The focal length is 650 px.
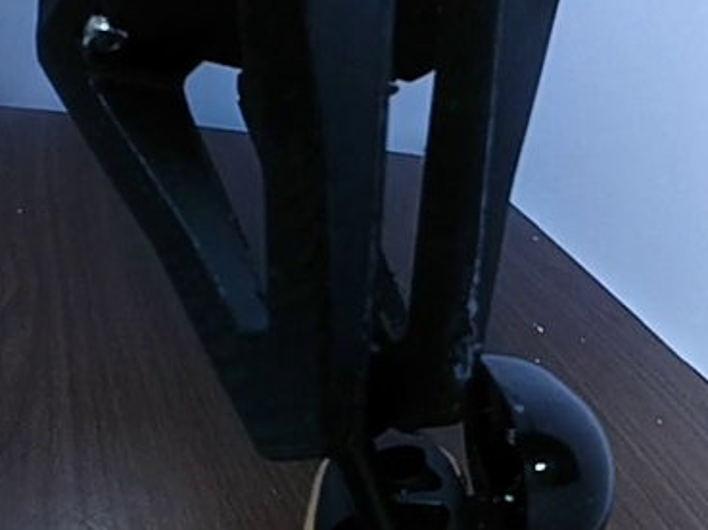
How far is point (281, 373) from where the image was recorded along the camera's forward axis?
0.239ft

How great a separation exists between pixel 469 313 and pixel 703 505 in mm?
457

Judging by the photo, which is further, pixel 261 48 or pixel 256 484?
pixel 256 484

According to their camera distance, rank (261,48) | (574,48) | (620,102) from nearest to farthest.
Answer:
(261,48)
(620,102)
(574,48)

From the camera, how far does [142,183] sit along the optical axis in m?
0.084

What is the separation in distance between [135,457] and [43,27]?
26.6cm

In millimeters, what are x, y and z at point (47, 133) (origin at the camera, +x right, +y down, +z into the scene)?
(-295, -123, 567)

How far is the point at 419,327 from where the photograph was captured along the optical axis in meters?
0.085

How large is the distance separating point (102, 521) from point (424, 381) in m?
0.249

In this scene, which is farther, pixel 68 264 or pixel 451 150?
pixel 68 264

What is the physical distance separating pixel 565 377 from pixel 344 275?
494 mm

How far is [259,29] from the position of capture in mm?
61

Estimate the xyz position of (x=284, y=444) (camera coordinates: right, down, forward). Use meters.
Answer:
(-0.008, 0.021, 0.075)

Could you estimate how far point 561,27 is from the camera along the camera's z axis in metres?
0.806

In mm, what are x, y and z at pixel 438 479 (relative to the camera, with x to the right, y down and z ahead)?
(11, 28, 82)

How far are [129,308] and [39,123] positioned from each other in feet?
0.948

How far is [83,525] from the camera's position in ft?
0.873

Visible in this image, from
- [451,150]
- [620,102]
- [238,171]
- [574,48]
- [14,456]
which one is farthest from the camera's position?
[574,48]

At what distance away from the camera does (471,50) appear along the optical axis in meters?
0.082

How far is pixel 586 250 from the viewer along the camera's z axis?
765mm

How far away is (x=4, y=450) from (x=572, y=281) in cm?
59.0

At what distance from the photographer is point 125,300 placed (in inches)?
16.25

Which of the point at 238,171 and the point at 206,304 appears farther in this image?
the point at 238,171
